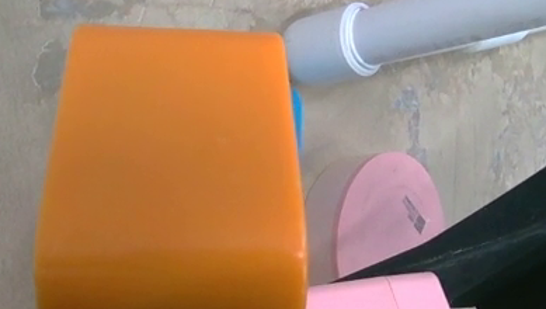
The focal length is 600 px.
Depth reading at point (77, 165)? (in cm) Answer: About 7 cm
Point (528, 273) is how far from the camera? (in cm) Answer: About 20 cm
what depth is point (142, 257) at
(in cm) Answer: About 7 cm
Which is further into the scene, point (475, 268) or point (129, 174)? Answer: Point (475, 268)
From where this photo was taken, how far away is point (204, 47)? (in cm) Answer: About 9 cm
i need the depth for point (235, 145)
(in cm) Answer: About 8 cm
